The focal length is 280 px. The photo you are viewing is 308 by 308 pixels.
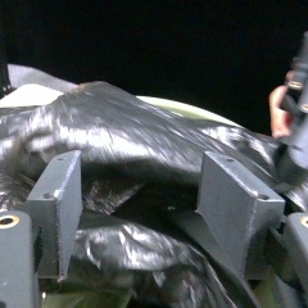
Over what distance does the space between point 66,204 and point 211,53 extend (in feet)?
4.003

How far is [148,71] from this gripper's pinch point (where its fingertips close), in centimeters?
127.7

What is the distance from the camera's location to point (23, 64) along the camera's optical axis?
153.7 cm

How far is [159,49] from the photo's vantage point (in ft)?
4.115

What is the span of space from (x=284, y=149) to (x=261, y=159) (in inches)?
0.54

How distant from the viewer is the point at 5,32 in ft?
4.679

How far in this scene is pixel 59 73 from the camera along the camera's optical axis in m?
1.502

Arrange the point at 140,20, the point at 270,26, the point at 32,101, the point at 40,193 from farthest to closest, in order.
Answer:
1. the point at 140,20
2. the point at 270,26
3. the point at 32,101
4. the point at 40,193

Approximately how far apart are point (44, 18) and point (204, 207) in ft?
4.970

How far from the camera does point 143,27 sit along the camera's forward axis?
122.3 cm

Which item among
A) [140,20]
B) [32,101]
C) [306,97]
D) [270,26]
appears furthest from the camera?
[140,20]

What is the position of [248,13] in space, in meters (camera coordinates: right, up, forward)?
(0.339, 0.514, 1.067)

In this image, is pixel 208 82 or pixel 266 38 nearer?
pixel 266 38

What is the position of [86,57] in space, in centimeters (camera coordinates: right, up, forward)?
(-34.7, 49.7, 139.3)

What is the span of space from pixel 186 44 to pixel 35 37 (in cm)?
80.5

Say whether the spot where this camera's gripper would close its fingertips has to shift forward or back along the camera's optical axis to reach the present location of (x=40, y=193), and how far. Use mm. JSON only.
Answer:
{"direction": "back", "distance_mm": 41}

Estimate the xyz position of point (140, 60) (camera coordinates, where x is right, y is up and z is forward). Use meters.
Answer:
(-0.067, 0.437, 1.313)

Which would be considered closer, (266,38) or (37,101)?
(37,101)

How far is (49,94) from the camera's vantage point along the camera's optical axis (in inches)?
23.28

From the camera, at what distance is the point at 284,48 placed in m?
1.096

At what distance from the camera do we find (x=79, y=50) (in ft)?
4.534

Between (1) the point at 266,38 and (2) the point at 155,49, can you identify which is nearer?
(1) the point at 266,38

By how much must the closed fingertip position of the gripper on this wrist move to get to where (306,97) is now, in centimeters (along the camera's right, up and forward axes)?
(9.8, 4.2, 7.0)

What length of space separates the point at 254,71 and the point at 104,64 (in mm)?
692

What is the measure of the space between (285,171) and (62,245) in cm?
13.6

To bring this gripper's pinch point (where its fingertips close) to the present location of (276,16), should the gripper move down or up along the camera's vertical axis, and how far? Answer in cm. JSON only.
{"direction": "up", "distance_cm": 49.6}

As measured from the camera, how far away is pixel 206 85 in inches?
50.07
